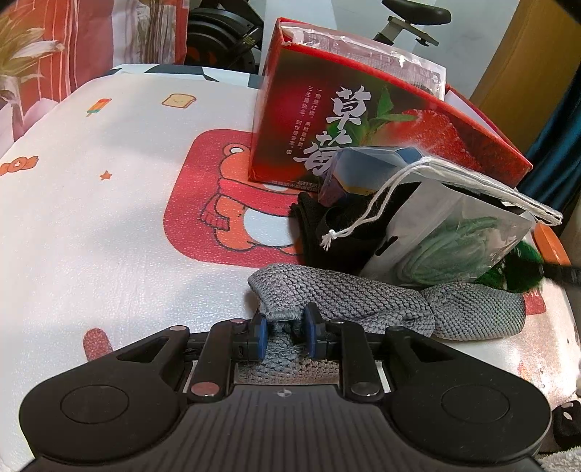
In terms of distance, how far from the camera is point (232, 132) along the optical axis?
0.291m

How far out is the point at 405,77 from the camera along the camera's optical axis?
1.022 ft

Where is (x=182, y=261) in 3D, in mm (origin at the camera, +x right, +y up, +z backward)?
(-71, -12, -181)

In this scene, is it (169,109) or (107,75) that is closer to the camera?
(169,109)

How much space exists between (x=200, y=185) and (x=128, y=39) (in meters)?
0.468

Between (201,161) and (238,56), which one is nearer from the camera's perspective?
(201,161)

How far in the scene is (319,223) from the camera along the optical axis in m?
0.170

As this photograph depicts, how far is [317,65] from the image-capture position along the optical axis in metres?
0.157

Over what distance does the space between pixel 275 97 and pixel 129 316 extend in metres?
0.181

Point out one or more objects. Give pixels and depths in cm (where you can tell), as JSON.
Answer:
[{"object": "small blue-and-white packet", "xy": [362, 171], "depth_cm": 14.9}, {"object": "clear drawstring bag", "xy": [454, 232]}, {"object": "red strawberry box", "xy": [362, 119], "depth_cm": 19.2}, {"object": "cartoon-print tablecloth", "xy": [108, 218], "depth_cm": 18.3}, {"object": "grey knit cloth", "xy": [362, 301], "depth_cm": 15.3}]

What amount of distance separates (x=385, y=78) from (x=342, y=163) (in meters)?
0.082

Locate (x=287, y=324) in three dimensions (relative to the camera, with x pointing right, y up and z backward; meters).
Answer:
(0.002, -0.041, -0.136)

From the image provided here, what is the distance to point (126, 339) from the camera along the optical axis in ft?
0.452

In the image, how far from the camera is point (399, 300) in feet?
0.526

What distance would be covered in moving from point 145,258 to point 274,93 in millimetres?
150

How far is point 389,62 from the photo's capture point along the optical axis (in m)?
0.303

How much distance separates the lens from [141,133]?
25.4 centimetres
